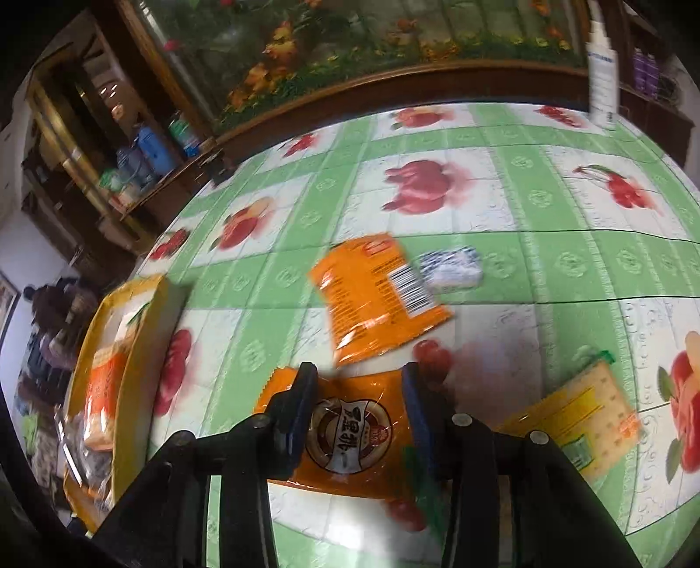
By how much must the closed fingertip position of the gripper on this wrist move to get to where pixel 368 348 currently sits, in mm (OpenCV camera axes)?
(5, -12, 7)

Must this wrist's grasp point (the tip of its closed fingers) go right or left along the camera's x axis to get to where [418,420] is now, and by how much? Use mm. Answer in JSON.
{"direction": "right", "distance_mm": 20}

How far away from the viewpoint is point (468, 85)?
2.224ft

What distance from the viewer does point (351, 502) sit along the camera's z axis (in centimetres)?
10.2

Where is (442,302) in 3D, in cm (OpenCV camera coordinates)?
(4.8, 0.1, 14.7)

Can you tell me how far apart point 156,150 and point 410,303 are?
167.2 centimetres

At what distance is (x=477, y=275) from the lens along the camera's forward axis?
0.14m

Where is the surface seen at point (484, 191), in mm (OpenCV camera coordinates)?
(102, -88, 187)

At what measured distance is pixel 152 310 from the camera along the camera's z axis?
0.645 feet

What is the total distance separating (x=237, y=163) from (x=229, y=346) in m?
0.45

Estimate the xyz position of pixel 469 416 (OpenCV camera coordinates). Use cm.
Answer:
(3.7, 3.9, 7.9)

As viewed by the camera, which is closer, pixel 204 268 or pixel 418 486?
pixel 418 486

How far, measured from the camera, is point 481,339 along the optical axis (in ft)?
0.42

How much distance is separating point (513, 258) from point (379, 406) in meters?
0.12

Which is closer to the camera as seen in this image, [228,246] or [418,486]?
[418,486]

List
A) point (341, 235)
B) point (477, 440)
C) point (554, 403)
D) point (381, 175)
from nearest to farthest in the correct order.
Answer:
1. point (477, 440)
2. point (554, 403)
3. point (341, 235)
4. point (381, 175)

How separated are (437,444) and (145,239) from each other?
232.9 centimetres

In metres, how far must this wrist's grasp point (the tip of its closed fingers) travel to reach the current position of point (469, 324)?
0.06

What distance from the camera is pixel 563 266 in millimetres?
130

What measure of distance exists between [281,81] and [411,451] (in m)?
1.27

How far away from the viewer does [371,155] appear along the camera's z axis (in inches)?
10.96

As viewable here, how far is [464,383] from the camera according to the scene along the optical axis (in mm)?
118

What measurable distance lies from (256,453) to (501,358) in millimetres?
115

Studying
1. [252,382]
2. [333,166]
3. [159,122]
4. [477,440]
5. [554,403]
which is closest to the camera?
[477,440]

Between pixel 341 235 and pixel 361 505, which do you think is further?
pixel 341 235

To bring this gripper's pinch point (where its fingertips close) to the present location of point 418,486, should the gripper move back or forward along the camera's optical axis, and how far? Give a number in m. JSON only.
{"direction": "back", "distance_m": 0.037}

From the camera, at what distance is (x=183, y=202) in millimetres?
1166
